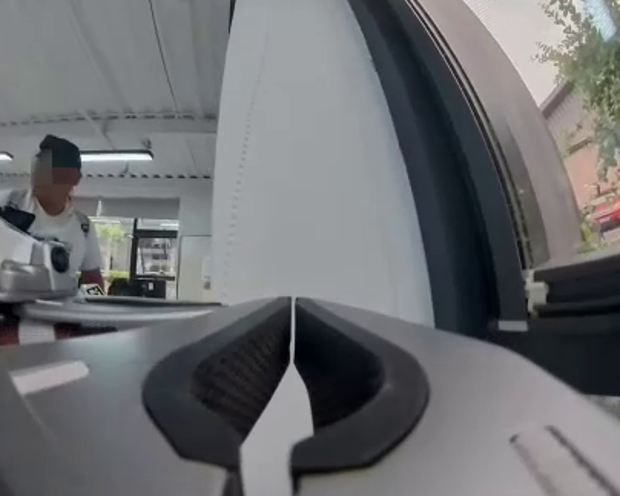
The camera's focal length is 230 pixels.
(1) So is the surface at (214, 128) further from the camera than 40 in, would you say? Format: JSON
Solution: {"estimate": true}
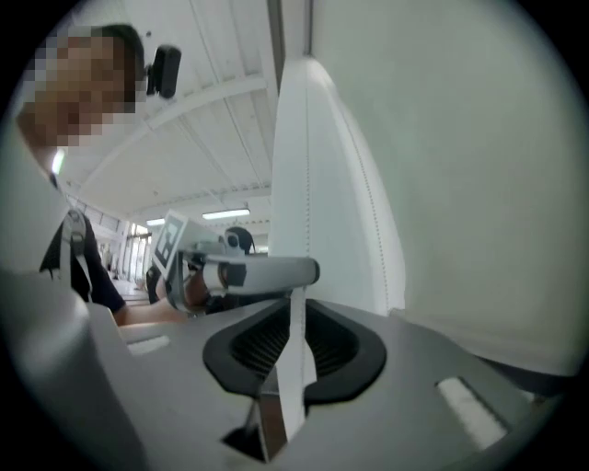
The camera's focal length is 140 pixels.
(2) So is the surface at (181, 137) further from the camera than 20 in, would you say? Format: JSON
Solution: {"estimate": true}
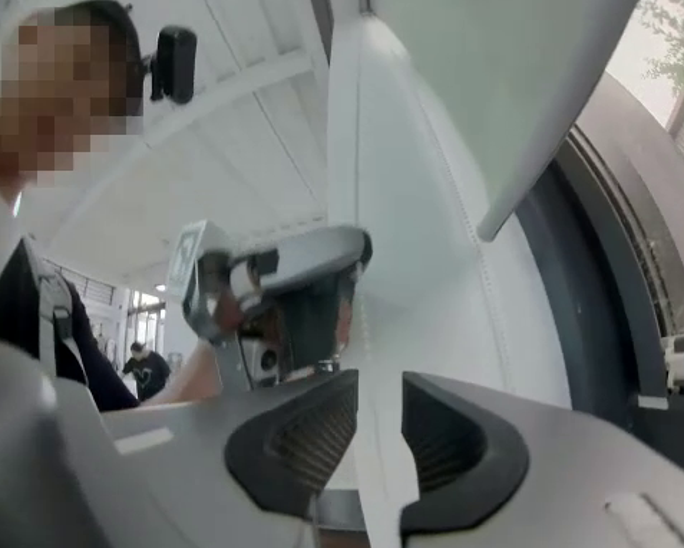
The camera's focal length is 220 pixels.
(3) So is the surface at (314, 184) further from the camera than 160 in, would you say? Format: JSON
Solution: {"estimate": false}
